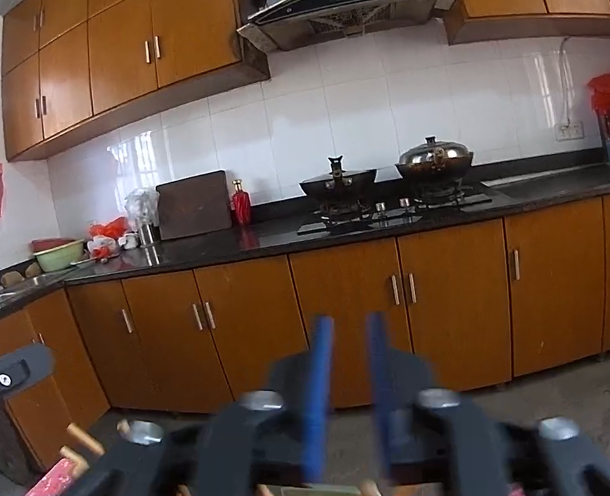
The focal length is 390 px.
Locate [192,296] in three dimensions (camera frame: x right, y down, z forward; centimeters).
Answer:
(-42.2, 18.2, 142.1)

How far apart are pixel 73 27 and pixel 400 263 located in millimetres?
1902

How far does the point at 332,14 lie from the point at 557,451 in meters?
1.57

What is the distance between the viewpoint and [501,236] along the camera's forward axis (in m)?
1.17

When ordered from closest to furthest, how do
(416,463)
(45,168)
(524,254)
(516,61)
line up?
1. (416,463)
2. (524,254)
3. (516,61)
4. (45,168)

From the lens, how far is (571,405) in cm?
107.3

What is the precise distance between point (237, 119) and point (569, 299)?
5.395ft

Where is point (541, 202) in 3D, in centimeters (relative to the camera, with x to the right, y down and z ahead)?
(77.1, -14.4, 111.0)

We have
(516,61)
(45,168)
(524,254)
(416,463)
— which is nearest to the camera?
(416,463)

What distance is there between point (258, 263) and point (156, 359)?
66.9 cm

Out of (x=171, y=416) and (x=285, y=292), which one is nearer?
(x=285, y=292)

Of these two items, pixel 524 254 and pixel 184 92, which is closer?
pixel 524 254

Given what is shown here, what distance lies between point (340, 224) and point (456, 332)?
22.10 inches

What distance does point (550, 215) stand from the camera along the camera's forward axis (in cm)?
111.4

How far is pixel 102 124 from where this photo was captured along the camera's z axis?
1.73 m

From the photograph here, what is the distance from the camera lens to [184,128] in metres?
1.86

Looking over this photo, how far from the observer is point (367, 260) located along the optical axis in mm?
1269

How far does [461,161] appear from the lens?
131.4 cm

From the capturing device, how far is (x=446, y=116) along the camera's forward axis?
160.9 cm

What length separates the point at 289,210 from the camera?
1.82 meters

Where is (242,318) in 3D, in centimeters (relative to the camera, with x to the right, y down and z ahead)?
(-23.1, 25.9, 140.5)

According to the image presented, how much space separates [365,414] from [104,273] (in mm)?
1217
